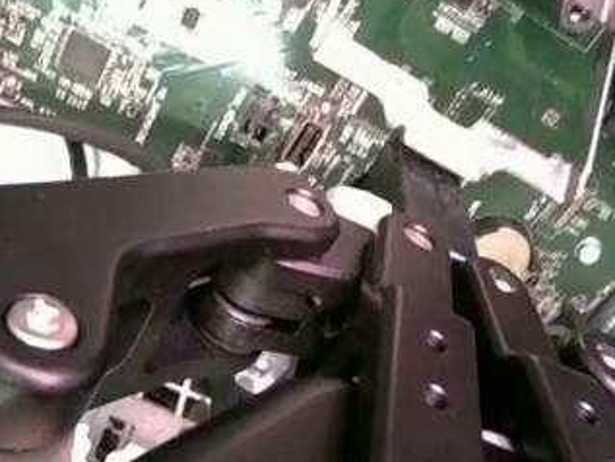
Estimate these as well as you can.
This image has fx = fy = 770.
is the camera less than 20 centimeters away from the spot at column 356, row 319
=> yes
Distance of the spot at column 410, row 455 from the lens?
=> 7.3 centimeters
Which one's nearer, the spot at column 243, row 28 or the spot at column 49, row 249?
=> the spot at column 49, row 249
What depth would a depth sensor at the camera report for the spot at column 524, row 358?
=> 10.1 centimeters
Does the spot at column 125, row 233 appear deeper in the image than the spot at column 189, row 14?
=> no
